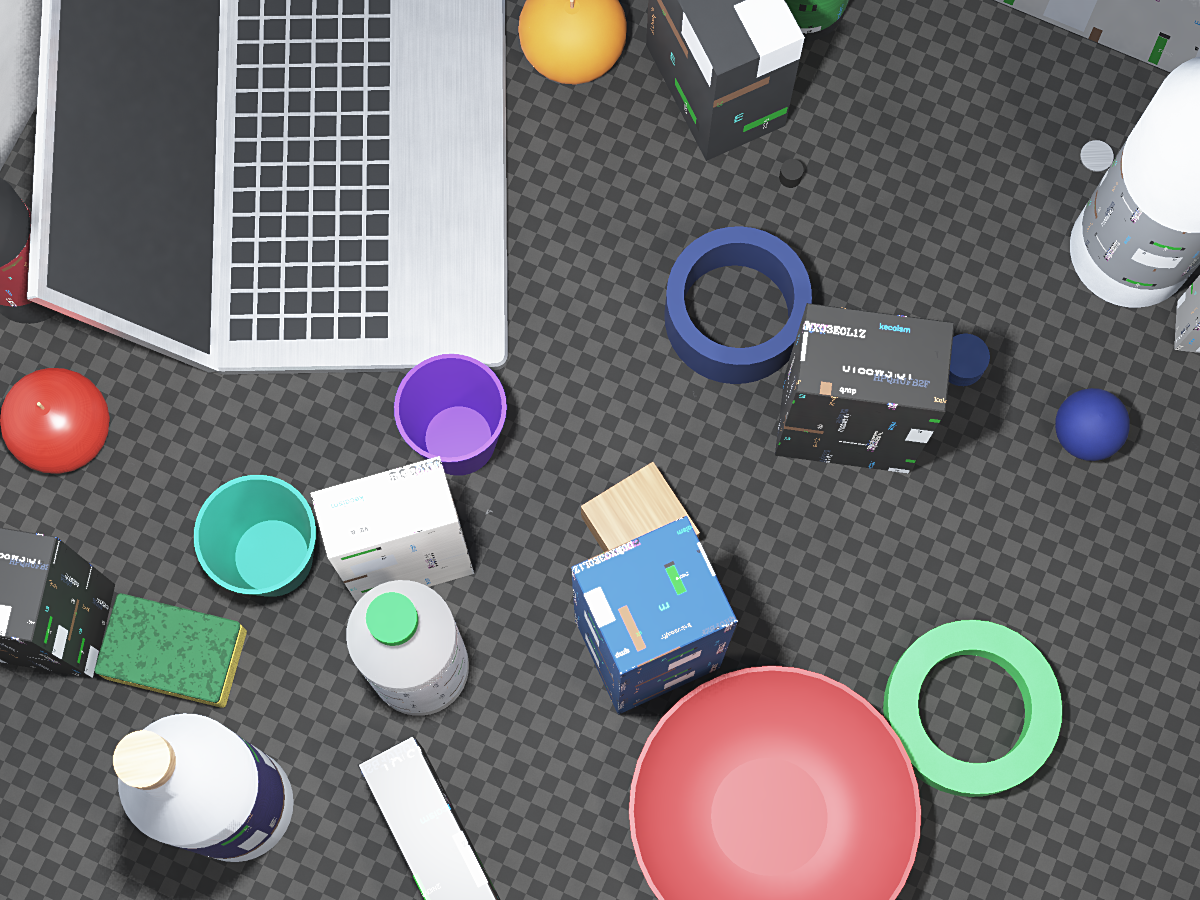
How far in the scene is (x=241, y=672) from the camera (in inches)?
56.24

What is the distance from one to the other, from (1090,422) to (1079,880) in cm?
30.5

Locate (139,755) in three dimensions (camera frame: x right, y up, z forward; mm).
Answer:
(-244, -162, 1115)

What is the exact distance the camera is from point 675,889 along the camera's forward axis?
1364 mm

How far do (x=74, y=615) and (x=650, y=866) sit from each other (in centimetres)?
40.5

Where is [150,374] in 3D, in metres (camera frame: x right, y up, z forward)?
(-0.316, 0.053, 1.480)

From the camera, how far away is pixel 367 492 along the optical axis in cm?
128.1

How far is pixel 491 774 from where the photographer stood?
1412 millimetres

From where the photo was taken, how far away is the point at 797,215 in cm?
150.9

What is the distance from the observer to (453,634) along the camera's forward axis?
1.292 meters

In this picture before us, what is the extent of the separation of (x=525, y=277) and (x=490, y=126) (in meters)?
0.114

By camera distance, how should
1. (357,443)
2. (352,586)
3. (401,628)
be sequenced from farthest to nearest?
(357,443) → (352,586) → (401,628)

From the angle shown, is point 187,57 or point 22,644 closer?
point 22,644

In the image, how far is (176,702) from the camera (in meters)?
1.424

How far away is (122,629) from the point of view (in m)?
1.403

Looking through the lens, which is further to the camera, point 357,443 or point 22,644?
point 357,443

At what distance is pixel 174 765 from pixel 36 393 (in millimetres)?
379
